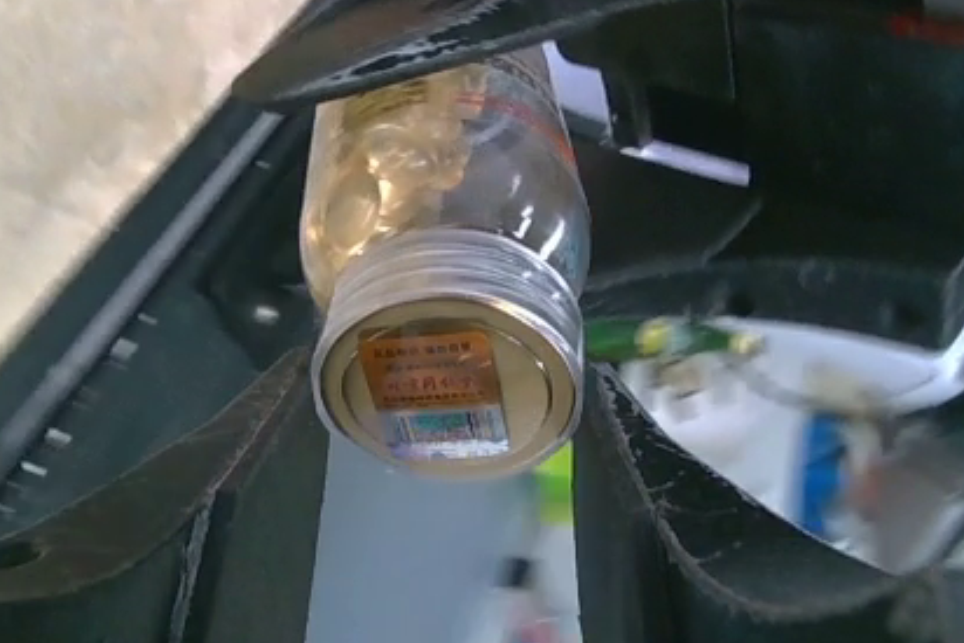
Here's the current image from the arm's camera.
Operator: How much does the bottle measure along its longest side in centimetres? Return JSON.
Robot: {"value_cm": 6.8}
